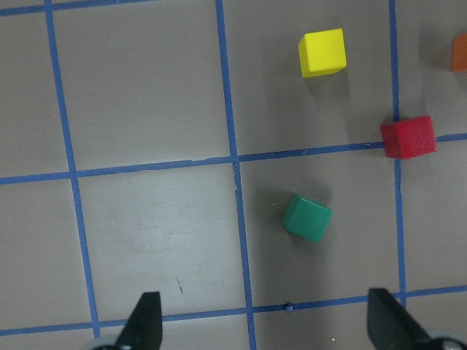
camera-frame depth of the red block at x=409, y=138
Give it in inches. 17.8
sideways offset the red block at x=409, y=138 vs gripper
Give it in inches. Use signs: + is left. -8.7
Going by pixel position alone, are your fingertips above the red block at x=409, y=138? no
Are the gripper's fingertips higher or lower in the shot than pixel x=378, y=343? higher
